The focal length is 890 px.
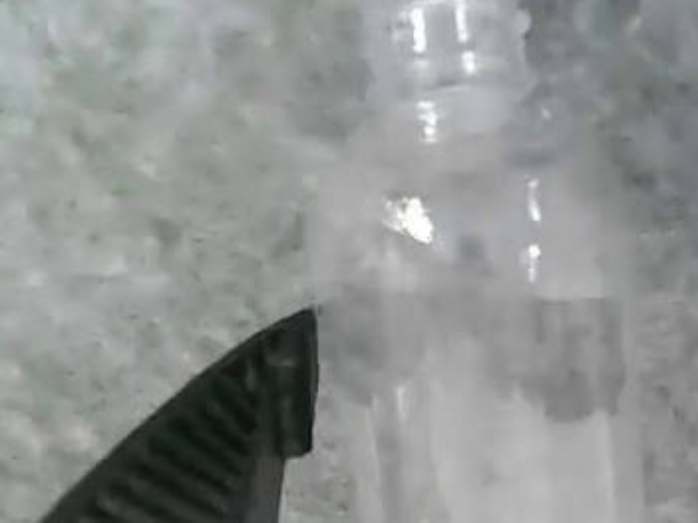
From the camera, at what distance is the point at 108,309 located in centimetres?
15.7

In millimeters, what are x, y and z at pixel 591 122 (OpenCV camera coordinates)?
(36, -20, 129)

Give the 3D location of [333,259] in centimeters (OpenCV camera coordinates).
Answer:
(-0.2, 0.0, 14.0)

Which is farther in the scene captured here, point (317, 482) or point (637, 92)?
point (317, 482)

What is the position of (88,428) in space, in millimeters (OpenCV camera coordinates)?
(-47, 30, 171)

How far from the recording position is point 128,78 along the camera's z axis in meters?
0.136

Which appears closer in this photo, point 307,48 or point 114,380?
point 307,48

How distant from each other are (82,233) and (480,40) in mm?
72

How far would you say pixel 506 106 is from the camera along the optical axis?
0.417ft

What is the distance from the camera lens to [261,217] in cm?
14.4

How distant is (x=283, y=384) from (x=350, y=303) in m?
0.022

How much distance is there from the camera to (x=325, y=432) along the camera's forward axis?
0.514 feet

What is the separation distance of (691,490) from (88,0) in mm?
130

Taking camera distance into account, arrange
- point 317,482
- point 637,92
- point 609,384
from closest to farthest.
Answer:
point 637,92 < point 609,384 < point 317,482

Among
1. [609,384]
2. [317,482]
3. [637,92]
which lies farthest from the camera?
[317,482]

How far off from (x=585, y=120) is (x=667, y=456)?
0.066 m

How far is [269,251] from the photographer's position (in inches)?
5.79

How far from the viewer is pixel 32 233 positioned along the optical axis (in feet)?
0.497

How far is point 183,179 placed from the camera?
0.468 ft

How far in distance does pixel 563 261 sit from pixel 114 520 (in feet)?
0.239

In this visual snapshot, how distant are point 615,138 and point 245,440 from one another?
68 millimetres

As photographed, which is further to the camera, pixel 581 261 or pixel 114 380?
pixel 114 380

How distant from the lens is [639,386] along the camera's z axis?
5.91 inches
